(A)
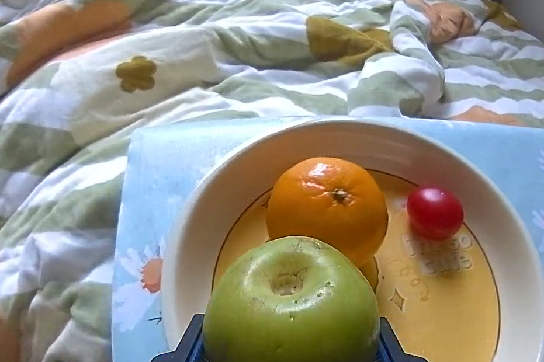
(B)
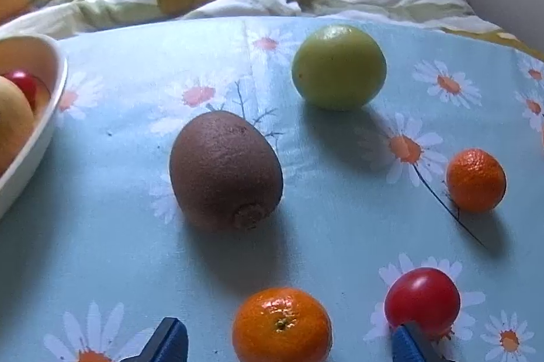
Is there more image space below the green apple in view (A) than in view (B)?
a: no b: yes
a
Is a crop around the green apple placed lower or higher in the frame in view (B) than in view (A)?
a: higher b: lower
a
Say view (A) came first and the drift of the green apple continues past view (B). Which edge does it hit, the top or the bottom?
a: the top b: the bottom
a
